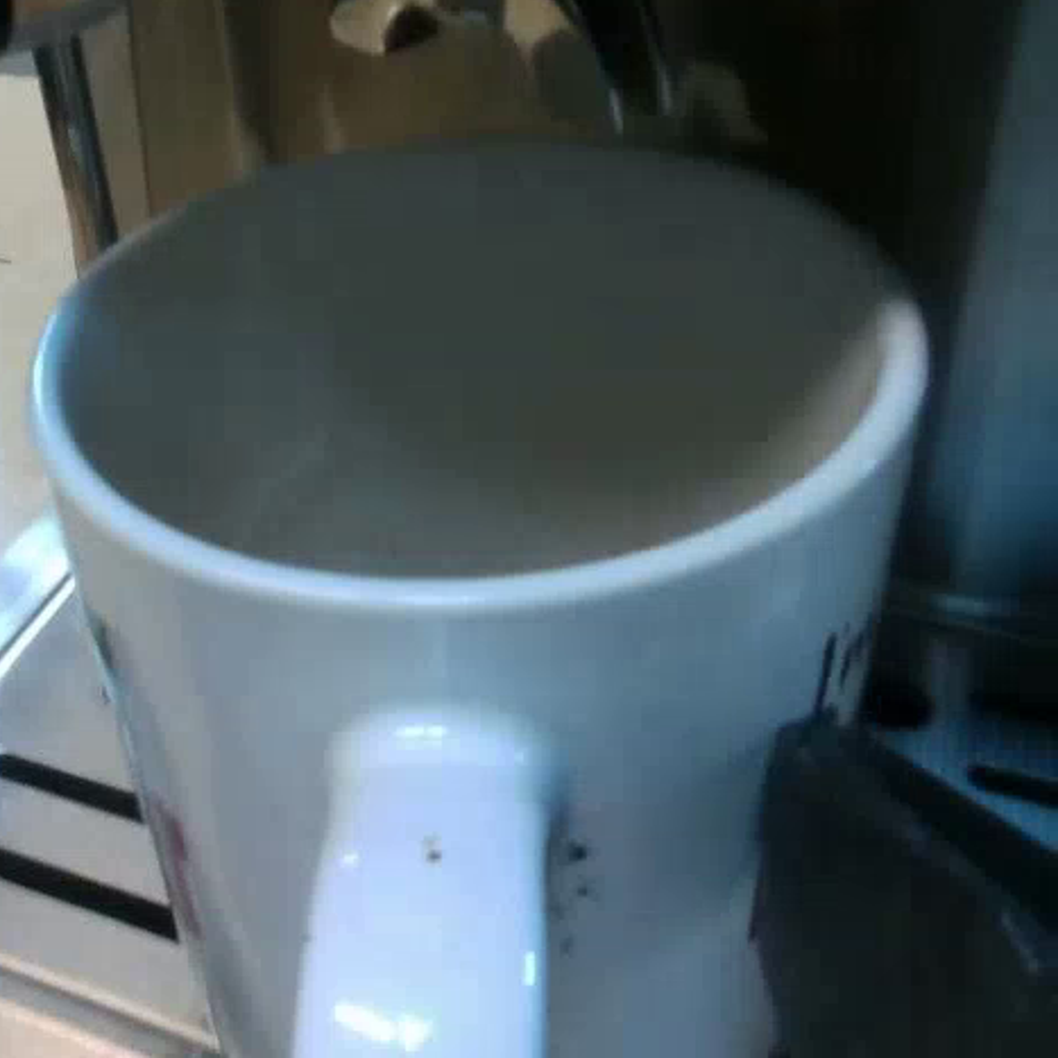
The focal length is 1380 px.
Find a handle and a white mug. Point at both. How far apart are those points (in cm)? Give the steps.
Handle: at (427, 923), depth ≈ 9.4 cm
White mug: at (476, 463), depth ≈ 17.2 cm
Difference in the image plane ≈ 3.7 cm
Depth difference = 17.2 − 9.4 = 7.8 cm
Total distance = √(difference in the image plane² + depth difference²) = √(3.7² + 7.8²) = 8.6 cm
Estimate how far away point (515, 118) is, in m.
0.162
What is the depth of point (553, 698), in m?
0.104
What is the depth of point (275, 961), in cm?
13.8
